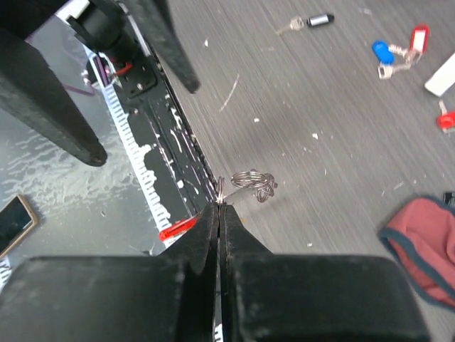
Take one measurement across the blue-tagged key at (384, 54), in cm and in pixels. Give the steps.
Physical size ~ 4.7 cm
Edges: (376, 41), (390, 64)
Apparent size = sqrt((390 - 376)**2 + (64 - 41)**2) = 27 px
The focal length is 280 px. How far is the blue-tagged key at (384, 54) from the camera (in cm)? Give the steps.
Depth = focal length * physical size / apparent size = 280 * 4.7 / 27 = 48.7 cm
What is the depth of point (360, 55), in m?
0.482
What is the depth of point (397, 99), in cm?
46.1
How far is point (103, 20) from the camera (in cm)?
44.5
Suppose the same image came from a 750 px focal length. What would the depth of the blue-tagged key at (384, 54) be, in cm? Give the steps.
Depth = focal length * physical size / apparent size = 750 * 4.7 / 27 = 130.6 cm
